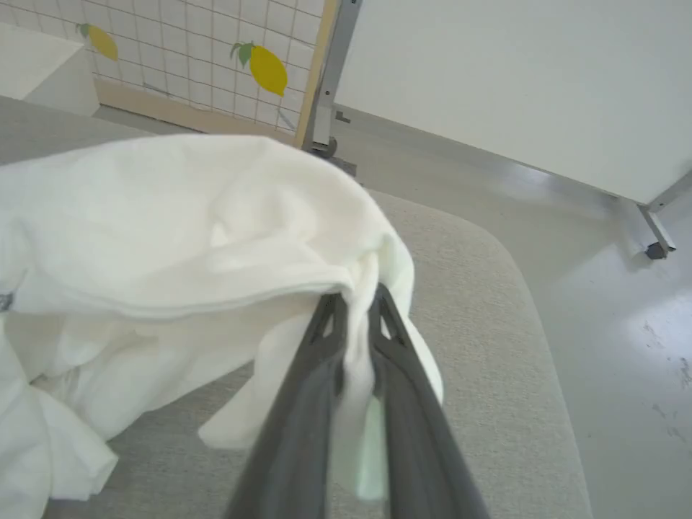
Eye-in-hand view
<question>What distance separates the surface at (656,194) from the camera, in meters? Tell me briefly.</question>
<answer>1.101 m, roughly.</answer>
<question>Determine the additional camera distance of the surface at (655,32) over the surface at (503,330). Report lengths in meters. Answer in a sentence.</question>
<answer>It's 0.414 m deeper.</answer>
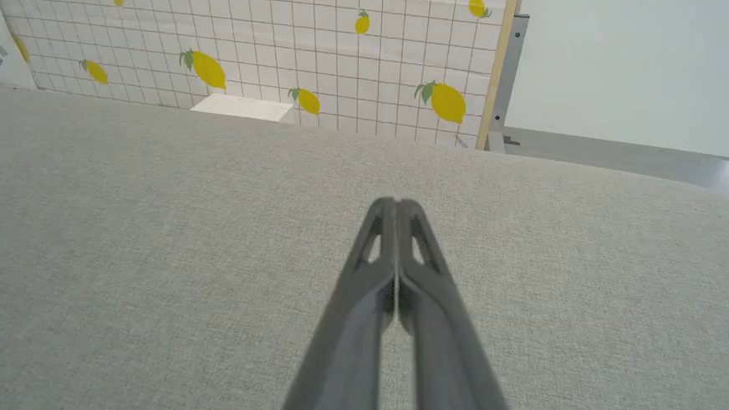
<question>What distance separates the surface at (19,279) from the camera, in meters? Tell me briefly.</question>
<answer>0.281 m, roughly.</answer>
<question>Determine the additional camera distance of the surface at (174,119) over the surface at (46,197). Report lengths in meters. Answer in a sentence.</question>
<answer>It's 0.118 m deeper.</answer>
